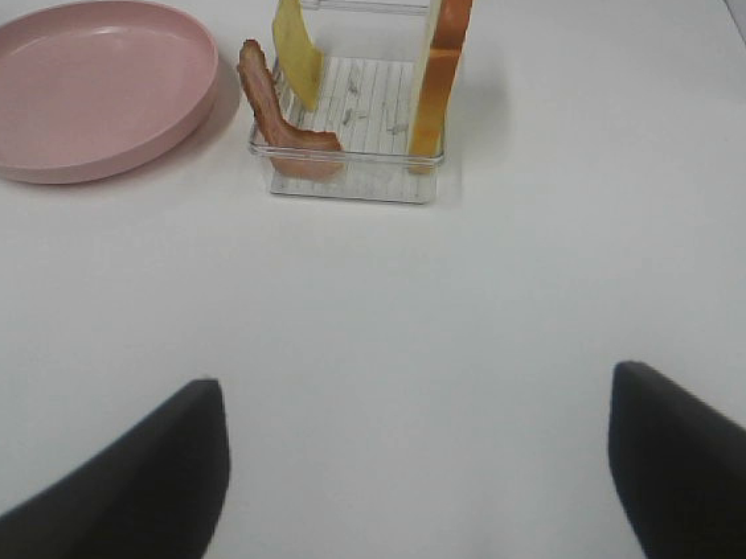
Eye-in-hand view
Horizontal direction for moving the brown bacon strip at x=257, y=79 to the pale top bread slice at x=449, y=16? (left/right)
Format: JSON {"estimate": "right"}
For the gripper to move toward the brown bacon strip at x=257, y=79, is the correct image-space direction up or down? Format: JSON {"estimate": "up"}
